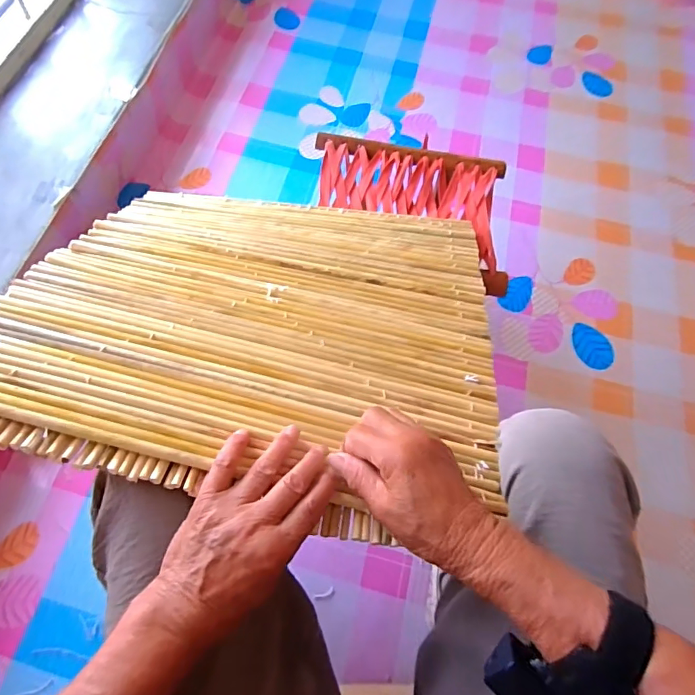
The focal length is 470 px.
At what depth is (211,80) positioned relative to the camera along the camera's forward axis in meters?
1.016

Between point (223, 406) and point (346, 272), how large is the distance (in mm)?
237

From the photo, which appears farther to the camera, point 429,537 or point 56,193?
point 56,193

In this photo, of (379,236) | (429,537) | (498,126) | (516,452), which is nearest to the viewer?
(429,537)

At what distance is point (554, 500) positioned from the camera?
1.246 ft

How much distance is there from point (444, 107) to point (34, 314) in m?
0.979

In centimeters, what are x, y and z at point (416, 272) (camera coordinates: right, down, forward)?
(7.9, -9.1, 57.0)

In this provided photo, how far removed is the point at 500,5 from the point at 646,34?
14.64 inches

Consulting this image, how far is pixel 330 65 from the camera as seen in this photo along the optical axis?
1066 mm

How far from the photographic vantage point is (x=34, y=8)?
0.780 meters

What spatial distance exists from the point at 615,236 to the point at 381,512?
86.9 cm

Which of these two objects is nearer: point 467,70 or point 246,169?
point 246,169

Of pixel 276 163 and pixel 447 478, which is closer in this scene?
pixel 447 478

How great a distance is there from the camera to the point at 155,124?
905 mm

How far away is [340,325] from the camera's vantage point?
19.23 inches

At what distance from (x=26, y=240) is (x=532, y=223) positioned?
916 millimetres

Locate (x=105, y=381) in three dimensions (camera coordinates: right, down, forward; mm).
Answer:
(-193, 27, 360)

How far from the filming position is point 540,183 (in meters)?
0.995

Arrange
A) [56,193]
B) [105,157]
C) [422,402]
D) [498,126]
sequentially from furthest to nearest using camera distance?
[498,126], [105,157], [56,193], [422,402]

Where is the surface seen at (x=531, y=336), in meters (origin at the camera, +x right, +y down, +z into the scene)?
(0.330, -0.023, 0.901)

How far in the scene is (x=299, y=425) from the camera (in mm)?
391

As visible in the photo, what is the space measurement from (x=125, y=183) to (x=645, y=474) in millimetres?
1042

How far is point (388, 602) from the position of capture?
706 millimetres
